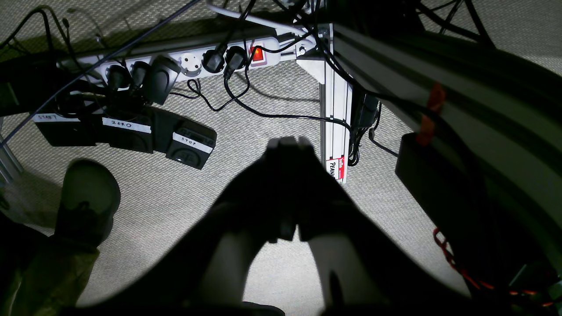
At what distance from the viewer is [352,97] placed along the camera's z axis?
45.1 cm

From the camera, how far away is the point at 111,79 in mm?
370

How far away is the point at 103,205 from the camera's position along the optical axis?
540 millimetres

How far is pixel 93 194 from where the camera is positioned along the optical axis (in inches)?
20.83

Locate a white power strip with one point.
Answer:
(189, 62)

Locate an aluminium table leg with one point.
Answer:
(335, 109)

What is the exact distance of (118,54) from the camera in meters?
0.36

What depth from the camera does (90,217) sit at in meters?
0.53
